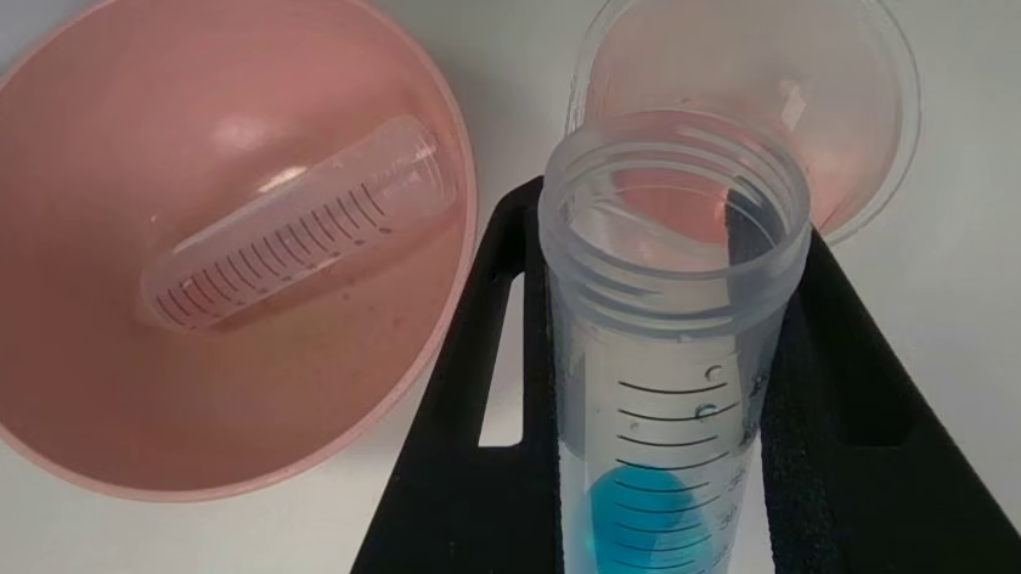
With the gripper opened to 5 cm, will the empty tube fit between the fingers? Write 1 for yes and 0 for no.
1
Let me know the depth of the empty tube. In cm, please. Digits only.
24.1
